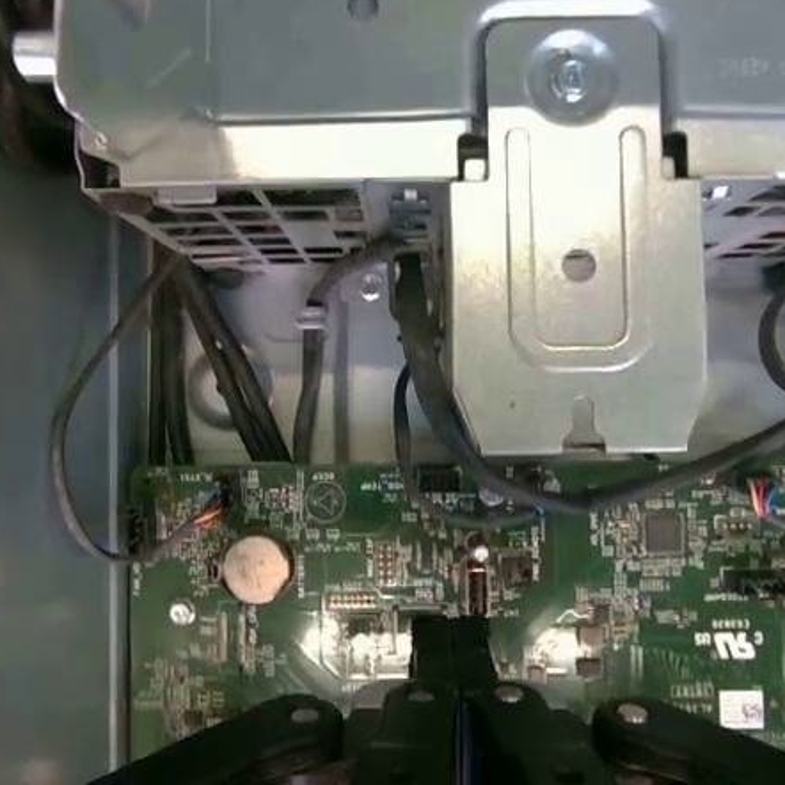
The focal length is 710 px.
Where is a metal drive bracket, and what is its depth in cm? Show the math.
Location: (574, 279)
Edge pixels: (567, 0), (580, 445)
Span in the image = √((580 − 567)² + (445 − 0)²) = 445 px
Actual span ≈ 8.6 cm
Depth = focal length × actual span ÷ span in the image = 710 × 8.6 ÷ 445 = 13.7 cm
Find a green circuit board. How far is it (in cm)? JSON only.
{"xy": [677, 599], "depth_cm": 21.1}
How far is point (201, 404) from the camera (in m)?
0.231
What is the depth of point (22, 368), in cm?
16.0
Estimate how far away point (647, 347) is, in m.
0.133
